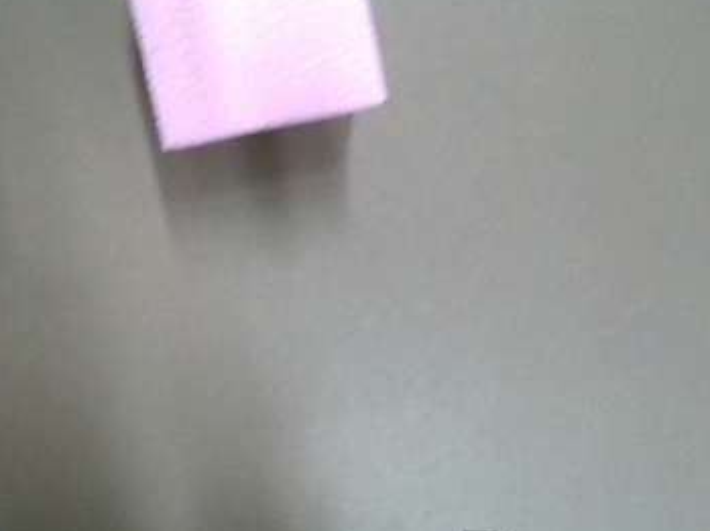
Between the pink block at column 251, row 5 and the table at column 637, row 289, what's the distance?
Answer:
~172mm
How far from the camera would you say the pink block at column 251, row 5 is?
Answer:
Estimated at 198mm.
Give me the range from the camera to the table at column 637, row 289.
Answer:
Estimated at 289mm.
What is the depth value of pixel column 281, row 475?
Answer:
Its depth is about 283mm.
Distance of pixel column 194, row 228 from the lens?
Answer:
Its depth is about 265mm.
